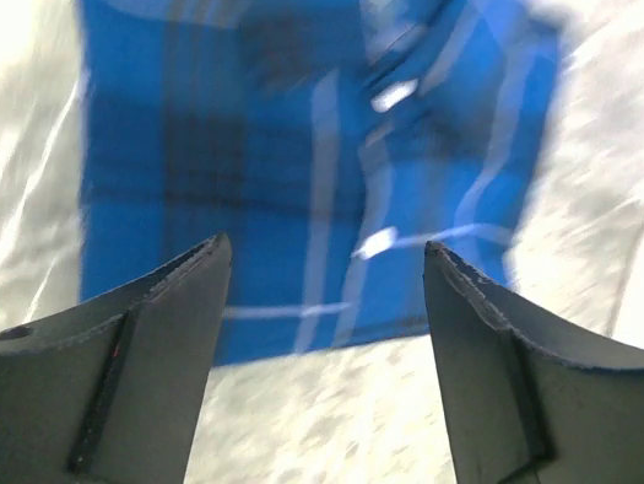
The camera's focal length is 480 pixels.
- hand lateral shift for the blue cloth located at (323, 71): left 0.4 cm
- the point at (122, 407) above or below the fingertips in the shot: below
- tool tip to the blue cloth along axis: 9.2 cm
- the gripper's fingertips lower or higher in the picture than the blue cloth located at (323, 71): lower
